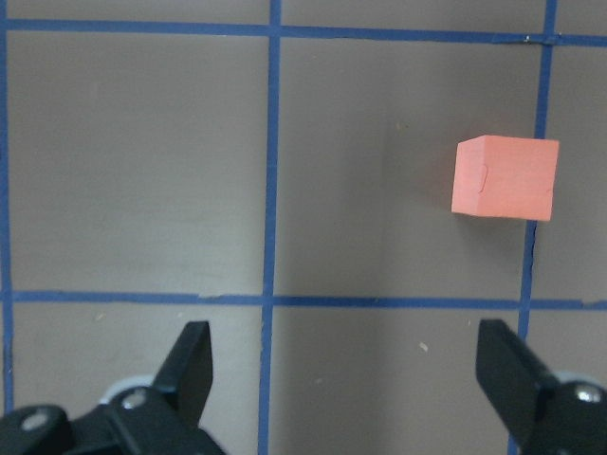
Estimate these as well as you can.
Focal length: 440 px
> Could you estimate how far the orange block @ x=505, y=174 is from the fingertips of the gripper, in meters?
The fingertips are 0.243 m from the orange block @ x=505, y=174.
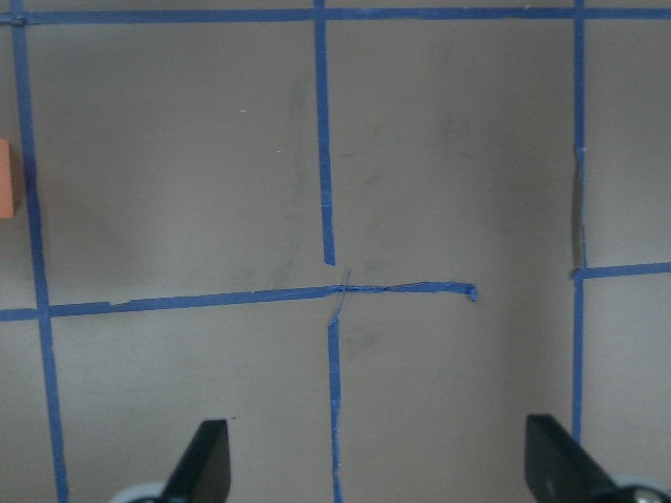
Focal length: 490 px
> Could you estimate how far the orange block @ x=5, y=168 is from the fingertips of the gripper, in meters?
The fingertips are 0.382 m from the orange block @ x=5, y=168.
